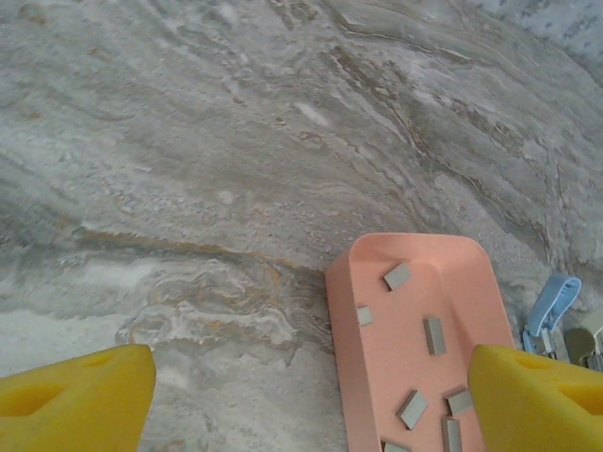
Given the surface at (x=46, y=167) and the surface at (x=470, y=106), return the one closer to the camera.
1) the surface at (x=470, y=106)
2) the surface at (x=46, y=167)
2)
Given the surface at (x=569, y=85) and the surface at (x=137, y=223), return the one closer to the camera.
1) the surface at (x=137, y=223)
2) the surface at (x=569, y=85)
1)
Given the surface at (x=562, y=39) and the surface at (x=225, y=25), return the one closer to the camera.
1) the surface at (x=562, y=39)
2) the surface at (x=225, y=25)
2)
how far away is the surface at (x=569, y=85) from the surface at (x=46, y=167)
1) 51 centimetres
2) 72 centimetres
2)
